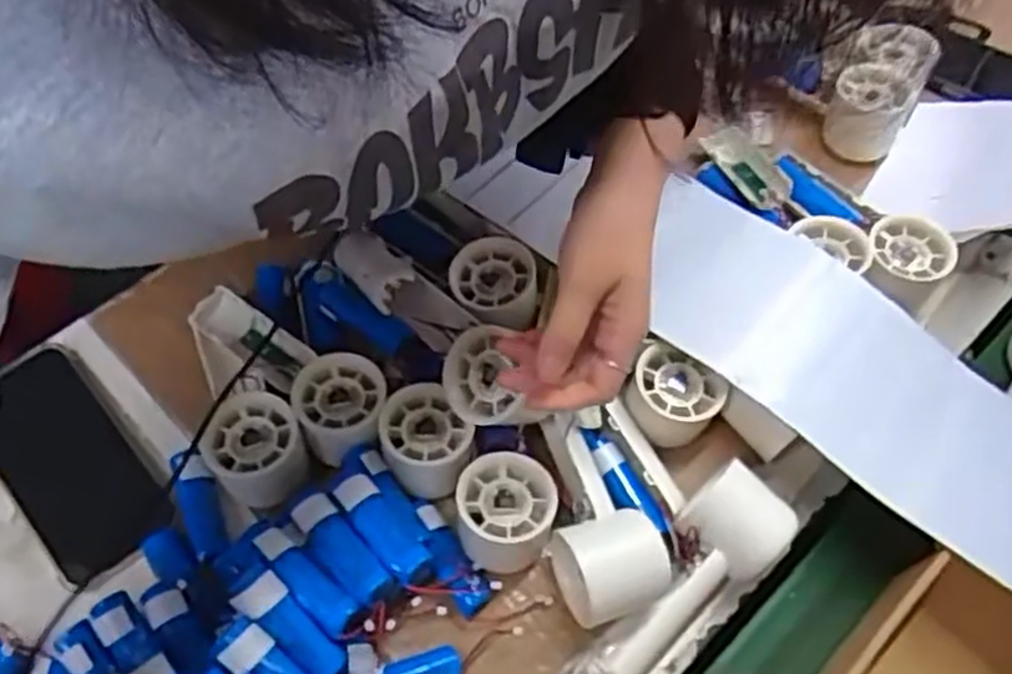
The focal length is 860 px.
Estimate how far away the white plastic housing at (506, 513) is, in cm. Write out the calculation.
Edge pixels: (506, 451), (506, 574)
True size ≈ 7.5 cm
Apparent size = 574 - 451 = 123 px
Distance = focal length × true size / apparent size = 860 × 7.5 / 123 = 52.4 cm
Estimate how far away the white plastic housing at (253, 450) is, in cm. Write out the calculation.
Edge pixels: (253, 390), (254, 510)
True size ≈ 7.5 cm
Apparent size = √((254 - 253)² + (510 - 390)²) = 120 px
Distance = focal length × true size / apparent size = 860 × 7.5 / 120 = 53.8 cm
